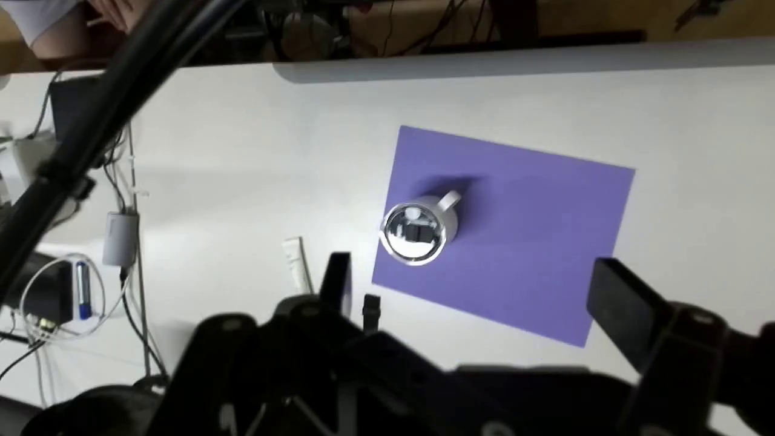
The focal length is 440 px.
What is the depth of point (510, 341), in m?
0.67
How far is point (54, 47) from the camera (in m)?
1.15
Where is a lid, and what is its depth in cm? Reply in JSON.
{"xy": [415, 243], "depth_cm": 58.6}
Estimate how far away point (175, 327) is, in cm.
87.5
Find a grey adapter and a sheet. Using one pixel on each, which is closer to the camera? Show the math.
Grey adapter: pixel (119, 238), depth ≈ 84.6 cm
Sheet: pixel (533, 224), depth ≈ 62.7 cm
Compare the depths: 62.7 < 84.6
Closer to the camera: sheet
